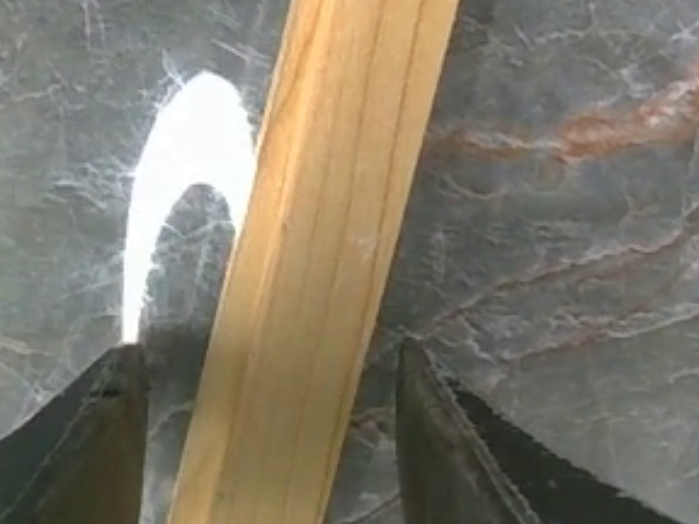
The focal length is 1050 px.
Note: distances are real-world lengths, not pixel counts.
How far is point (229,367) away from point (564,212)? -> 5.3 cm.
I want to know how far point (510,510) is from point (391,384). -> 7.0 cm.
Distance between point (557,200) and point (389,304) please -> 2.9 cm.
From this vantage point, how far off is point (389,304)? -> 15.5 cm.
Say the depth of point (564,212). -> 15.4 cm.
